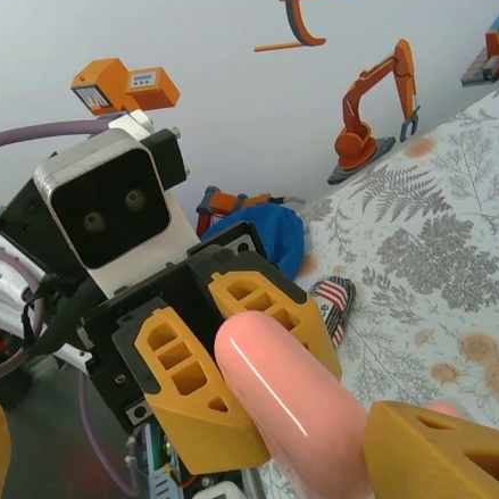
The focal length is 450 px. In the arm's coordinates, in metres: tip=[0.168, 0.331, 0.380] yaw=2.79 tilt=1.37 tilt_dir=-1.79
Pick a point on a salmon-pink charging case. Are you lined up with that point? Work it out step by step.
Salmon-pink charging case: at (310, 421)
Where the gripper would land if lowered straight down: below the picture
Offset right in the picture ≈ 0.019 m
Offset up in the picture ≈ 0.007 m
Picture right, in the arm's axes = (cos(yaw), sin(yaw)) = (cos(2.79), sin(2.79)) = (-0.939, 0.344)
Picture up, in the arm's axes = (-sin(yaw), cos(yaw)) = (-0.344, -0.939)
Move = offset right · picture right + offset up · picture up = 0.019 · (-0.939, 0.344) + 0.007 · (-0.344, -0.939) = (-0.020, 0.000) m
New position = tip + move = (0.168, 0.331) + (-0.020, 0.000) = (0.148, 0.331) m
Distance to move = √((-0.020)² + 0.000²) = 0.02000 m
Lined up (within 0.02 m)? 0.02000 ≥ 0.02, so no
